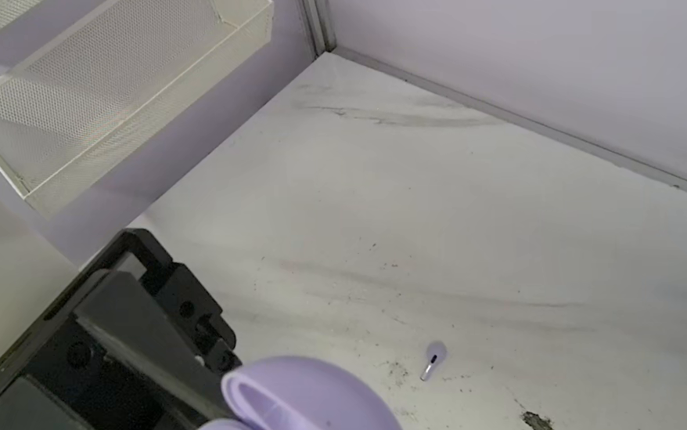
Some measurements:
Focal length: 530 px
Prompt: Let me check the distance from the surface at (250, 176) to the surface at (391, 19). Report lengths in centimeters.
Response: Roughly 27.9 centimetres.

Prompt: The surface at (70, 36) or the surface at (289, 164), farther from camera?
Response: The surface at (289, 164).

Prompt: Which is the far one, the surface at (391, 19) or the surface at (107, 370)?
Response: The surface at (391, 19).

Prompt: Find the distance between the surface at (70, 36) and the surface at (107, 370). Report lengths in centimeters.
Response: Roughly 52.0 centimetres.

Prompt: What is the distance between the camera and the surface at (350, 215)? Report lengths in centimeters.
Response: Roughly 62.2 centimetres.

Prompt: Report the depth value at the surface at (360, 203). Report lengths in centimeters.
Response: Roughly 62.9 centimetres.

